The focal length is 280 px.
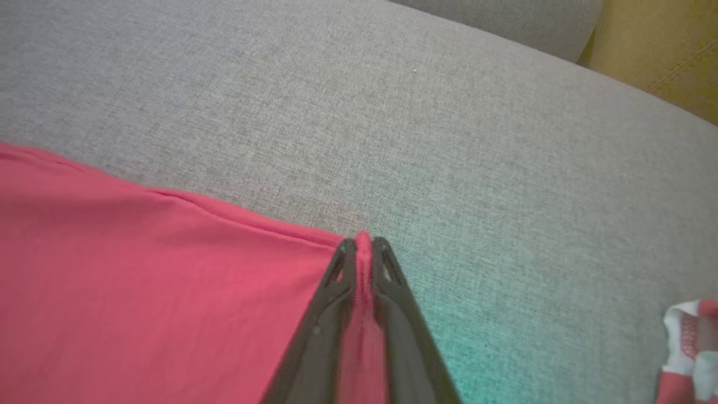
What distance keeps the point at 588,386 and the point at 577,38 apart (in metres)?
0.362

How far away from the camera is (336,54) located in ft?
0.476

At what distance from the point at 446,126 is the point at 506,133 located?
0.032 m

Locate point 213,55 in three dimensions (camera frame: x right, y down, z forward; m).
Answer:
(-0.072, -0.084, 0.135)

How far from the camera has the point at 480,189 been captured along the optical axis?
0.405 feet

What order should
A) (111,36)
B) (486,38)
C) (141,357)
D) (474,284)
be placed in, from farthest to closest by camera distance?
(486,38), (111,36), (474,284), (141,357)

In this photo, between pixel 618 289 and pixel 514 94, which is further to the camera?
pixel 514 94

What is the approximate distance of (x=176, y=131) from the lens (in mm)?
115

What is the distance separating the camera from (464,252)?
112 millimetres

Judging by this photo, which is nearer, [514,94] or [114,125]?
[114,125]

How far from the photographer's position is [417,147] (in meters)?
0.127

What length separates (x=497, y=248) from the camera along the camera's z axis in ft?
0.375

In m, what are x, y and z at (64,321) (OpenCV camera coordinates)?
(-0.099, 0.033, 0.087)

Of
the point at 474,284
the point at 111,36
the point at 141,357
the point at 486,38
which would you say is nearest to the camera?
the point at 141,357

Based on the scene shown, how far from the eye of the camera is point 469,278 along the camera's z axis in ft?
0.356

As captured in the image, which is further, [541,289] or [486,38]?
[486,38]

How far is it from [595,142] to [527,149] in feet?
0.153

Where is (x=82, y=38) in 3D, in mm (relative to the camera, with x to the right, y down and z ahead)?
(-141, -95, 131)

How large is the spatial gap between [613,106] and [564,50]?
0.196m

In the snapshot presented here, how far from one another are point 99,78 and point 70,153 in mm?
42

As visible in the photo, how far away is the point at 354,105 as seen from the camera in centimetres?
13.2

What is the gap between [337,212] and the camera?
0.111 meters

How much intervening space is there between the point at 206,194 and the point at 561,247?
149 mm
